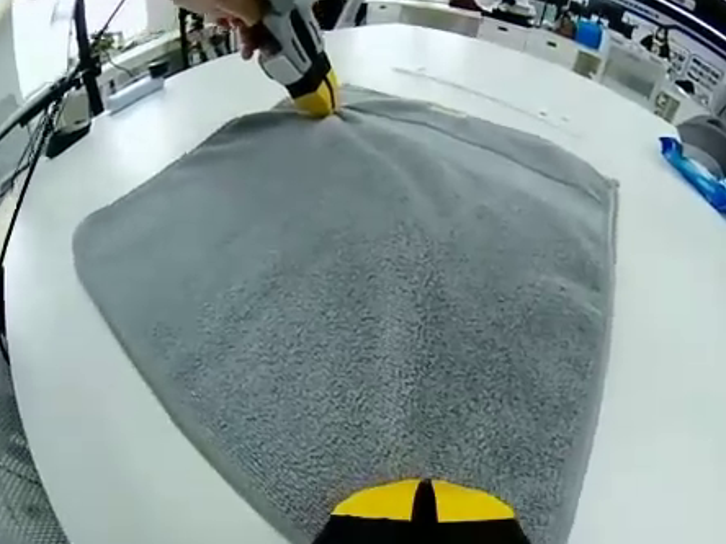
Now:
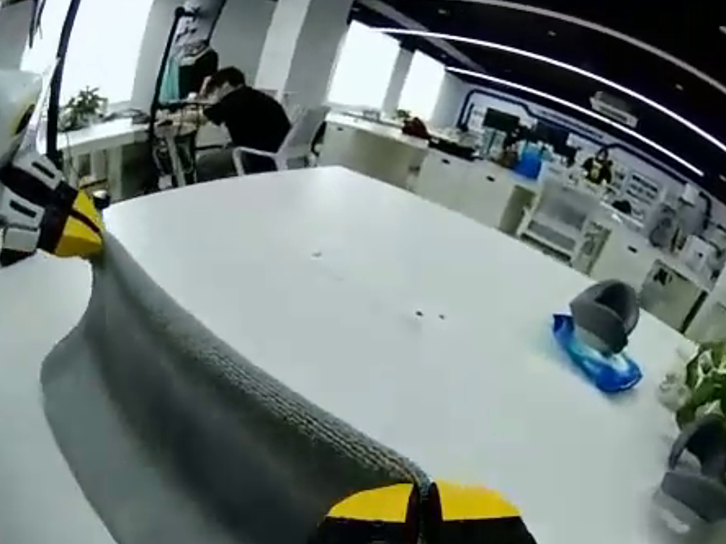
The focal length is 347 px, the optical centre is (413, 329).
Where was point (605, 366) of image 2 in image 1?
[718, 185]
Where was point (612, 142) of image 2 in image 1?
[669, 24]
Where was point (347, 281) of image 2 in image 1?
[463, 87]
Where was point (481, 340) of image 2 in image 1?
[606, 142]
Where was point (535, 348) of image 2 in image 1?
[651, 161]
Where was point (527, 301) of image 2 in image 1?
[631, 126]
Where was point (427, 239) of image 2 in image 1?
[522, 69]
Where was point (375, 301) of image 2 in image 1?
[497, 100]
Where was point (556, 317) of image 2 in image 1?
[663, 140]
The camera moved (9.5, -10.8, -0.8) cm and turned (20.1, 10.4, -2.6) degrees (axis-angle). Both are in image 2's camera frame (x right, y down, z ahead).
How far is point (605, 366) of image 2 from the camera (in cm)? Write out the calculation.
Same point in image 1: (718, 185)
Lens distortion: too large to triangulate
Depth ~ 45.2 cm
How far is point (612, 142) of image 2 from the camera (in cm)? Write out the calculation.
Same point in image 1: (669, 24)
Lens distortion: too large to triangulate
Depth ~ 488.1 cm
